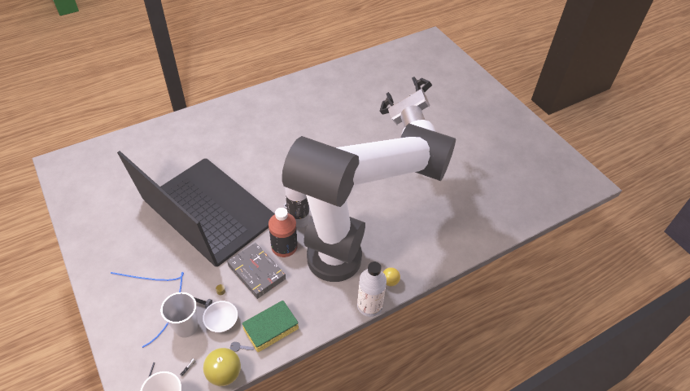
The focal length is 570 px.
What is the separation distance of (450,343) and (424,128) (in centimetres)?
98.5

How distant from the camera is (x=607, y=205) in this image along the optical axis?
8.139 feet

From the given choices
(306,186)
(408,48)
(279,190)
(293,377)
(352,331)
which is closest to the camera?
(306,186)

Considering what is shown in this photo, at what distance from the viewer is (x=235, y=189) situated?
161.8 cm

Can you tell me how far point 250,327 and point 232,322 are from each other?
5.7 cm

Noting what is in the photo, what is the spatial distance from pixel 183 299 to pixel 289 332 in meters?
0.257

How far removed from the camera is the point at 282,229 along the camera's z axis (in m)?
1.409

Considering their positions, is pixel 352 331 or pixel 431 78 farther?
pixel 431 78

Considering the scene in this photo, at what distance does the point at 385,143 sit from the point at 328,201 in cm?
22.0

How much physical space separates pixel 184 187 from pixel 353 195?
47.9 centimetres

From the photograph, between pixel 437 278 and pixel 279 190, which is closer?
pixel 437 278

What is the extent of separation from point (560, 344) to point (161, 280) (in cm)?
142.0

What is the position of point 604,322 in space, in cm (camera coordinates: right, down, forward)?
(96.0, 47.2, 211.7)

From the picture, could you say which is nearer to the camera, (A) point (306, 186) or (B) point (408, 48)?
(A) point (306, 186)

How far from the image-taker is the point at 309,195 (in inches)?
43.80

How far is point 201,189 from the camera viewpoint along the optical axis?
1.614m

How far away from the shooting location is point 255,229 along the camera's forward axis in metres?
1.530

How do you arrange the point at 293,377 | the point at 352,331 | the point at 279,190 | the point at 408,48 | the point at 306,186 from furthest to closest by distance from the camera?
the point at 408,48, the point at 293,377, the point at 279,190, the point at 352,331, the point at 306,186

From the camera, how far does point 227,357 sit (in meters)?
1.234

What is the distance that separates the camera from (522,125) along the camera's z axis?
183.9 centimetres

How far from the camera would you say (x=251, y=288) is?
1.403 metres

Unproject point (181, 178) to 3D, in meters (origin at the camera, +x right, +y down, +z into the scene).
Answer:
(-0.468, -0.048, 1.637)

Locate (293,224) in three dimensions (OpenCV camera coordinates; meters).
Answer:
(-0.129, 0.072, 1.425)
